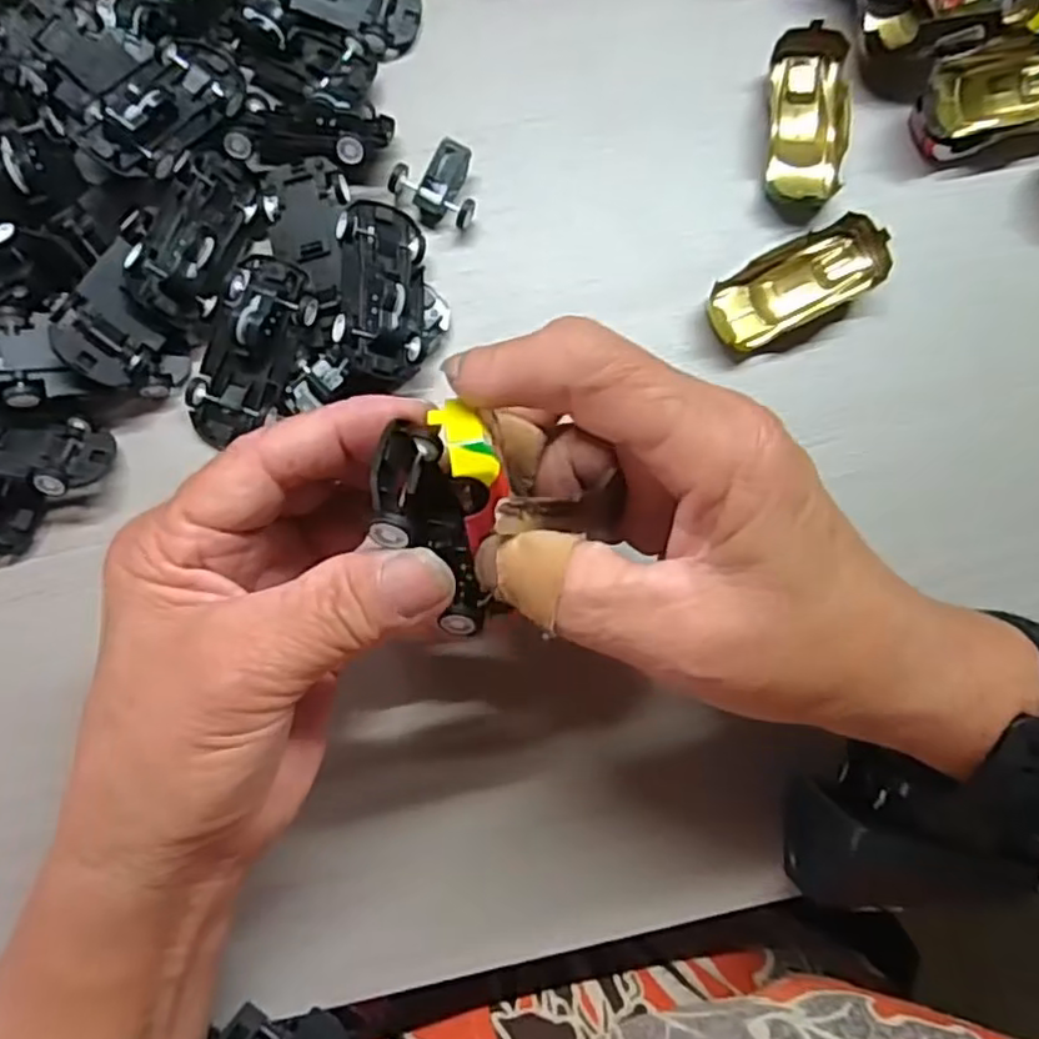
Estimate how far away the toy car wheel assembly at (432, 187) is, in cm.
28.8
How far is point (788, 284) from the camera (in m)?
0.277
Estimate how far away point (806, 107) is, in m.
0.292
